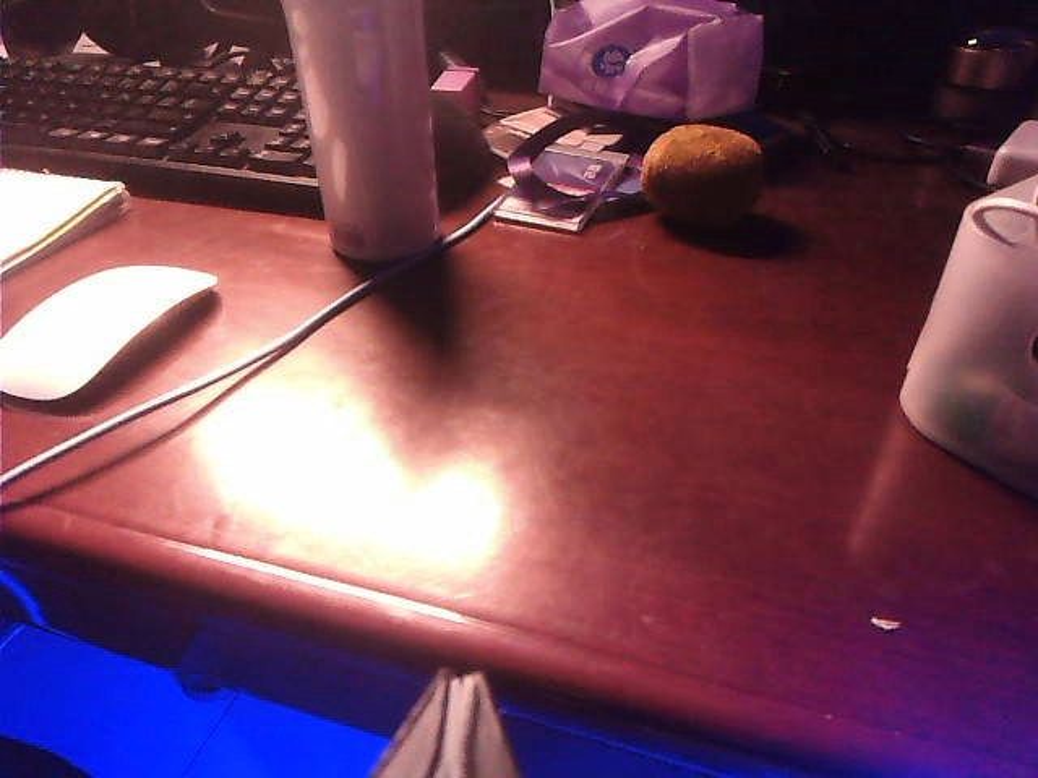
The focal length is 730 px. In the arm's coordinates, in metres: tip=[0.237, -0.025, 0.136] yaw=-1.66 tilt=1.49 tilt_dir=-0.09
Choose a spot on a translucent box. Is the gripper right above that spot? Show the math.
Translucent box: pixel (978, 365)
Spot straight below the gripper: below the picture
Error right in the picture ~ 0.162 m
Error up in the picture ~ 0.164 m
Picture right, in the arm's axes = (cos(yaw), sin(yaw)) = (cos(-1.66), sin(-1.66)) = (-0.089, -0.996)
Picture up, in the arm's axes = (-sin(yaw), cos(yaw)) = (0.996, -0.089)
Move = error right * picture right + error up * picture up = 0.162 * (-0.089, -0.996) + 0.164 * (0.996, -0.089) = (0.149, -0.176) m
Target = tip + move = (0.237, -0.025) + (0.149, -0.176) = (0.386, -0.201) m
Length of the move = sqrt(0.149**2 + (-0.176)**2) = 0.231 m
Lined up (within 0.02 m)? 0.231 >= 0.02, so no
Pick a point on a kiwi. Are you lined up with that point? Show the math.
Kiwi: pixel (701, 172)
Spot straight below the gripper: below the picture
Error right in the picture ~ 0.100 m
Error up in the picture ~ 0.359 m
Picture right, in the arm's axes = (cos(yaw), sin(yaw)) = (cos(-1.66), sin(-1.66)) = (-0.089, -0.996)
Picture up, in the arm's axes = (-sin(yaw), cos(yaw)) = (0.996, -0.089)
Move = error right * picture right + error up * picture up = 0.100 * (-0.089, -0.996) + 0.359 * (0.996, -0.089) = (0.349, -0.132) m
Target = tip + move = (0.237, -0.025) + (0.349, -0.132) = (0.586, -0.157) m
Length of the move = sqrt(0.349**2 + (-0.132)**2) = 0.373 m
Lined up (within 0.02 m)? 0.373 >= 0.02, so no
